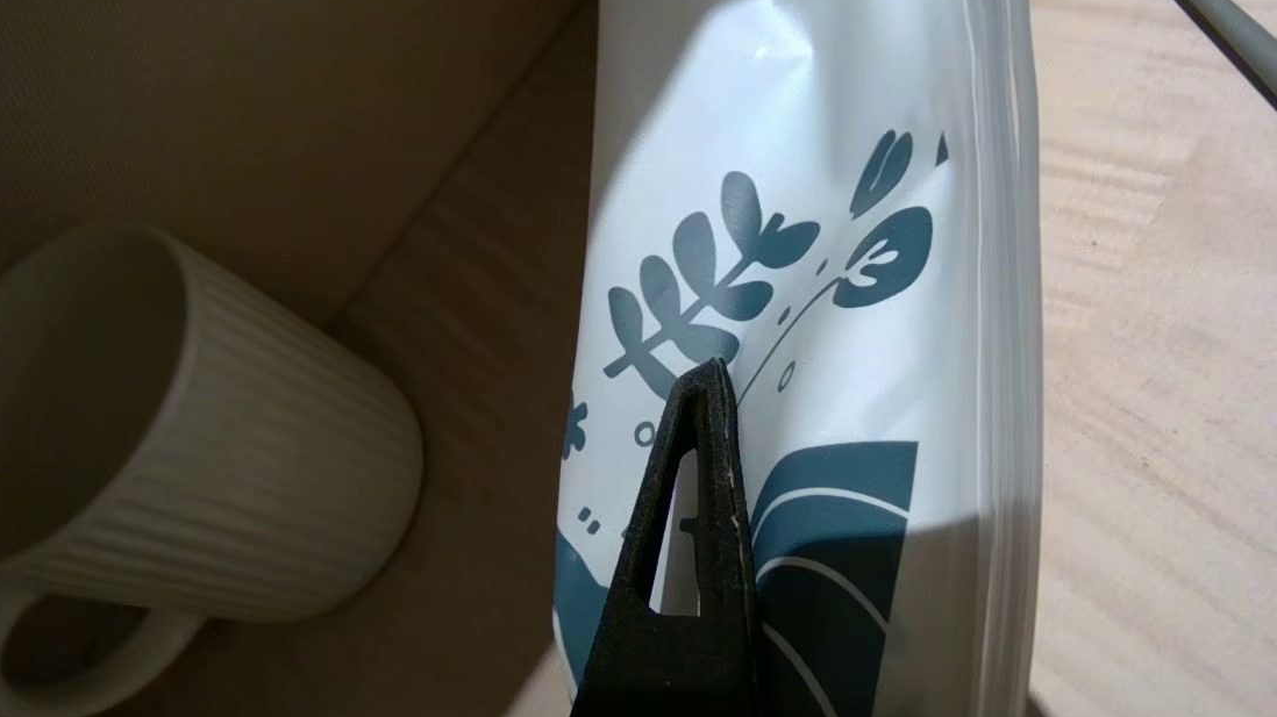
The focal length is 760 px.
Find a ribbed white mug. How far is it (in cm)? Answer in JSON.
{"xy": [169, 447], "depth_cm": 16.0}
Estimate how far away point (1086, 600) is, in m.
0.177
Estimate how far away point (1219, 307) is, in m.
0.193
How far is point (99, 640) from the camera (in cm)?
25.2
